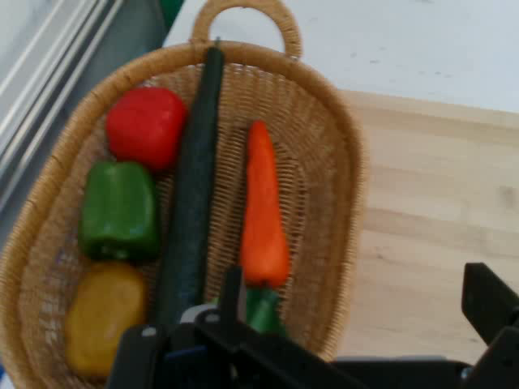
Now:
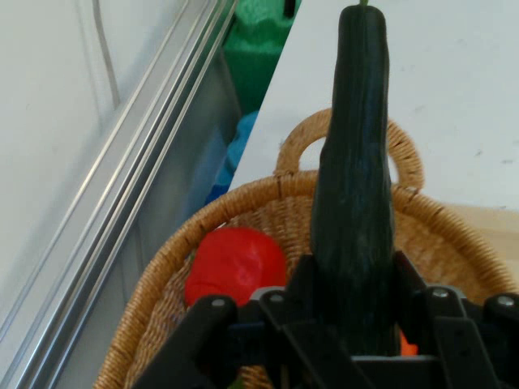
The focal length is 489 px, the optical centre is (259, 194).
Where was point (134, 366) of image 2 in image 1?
[67, 180]
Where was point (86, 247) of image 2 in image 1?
[19, 114]
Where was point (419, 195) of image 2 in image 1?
[298, 61]
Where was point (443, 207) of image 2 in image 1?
[314, 70]
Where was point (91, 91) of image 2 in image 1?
out of view
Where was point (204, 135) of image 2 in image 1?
[130, 49]
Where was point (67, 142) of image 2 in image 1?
[2, 22]
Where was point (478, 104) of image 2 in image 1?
[360, 19]
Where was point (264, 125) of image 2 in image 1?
[185, 21]
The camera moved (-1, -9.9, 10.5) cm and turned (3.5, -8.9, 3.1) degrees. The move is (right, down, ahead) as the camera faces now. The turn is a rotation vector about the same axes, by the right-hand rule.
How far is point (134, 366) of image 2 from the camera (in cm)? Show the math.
Match in image 1: (67, 180)
Lens distortion: small
With the camera's turn undone = (67, 180) rotated by (-3.5, 8.9, -3.1) degrees = (150, 218)
Disparity in y = 218 - 366 = -148 px
Pixels from centre = 218 - 194 = 24 px
Depth = (focal length * move down - pixels from centre * move ahead) / disparity = (489 * (-9.9) - 24 * 10.5) / (-148) = (-4841.1 - 252) / (-148) = -5093.1 / (-148) = 34.4 cm
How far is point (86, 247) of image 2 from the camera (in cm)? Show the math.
Match in image 1: (19, 114)
Lens distortion: small
With the camera's turn undone = (19, 114) rotated by (-3.5, 8.9, -3.1) degrees = (106, 159)
Disparity in y = 159 - 247 = -88 px
Pixels from centre = 159 - 194 = -35 px
Depth = (focal length * move down - pixels from centre * move ahead) / disparity = (489 * (-9.9) - (-35) * 10.5) / (-88) = (-4841.1 - (-367.5)) / (-88) = -4473.6 / (-88) = 50.8 cm
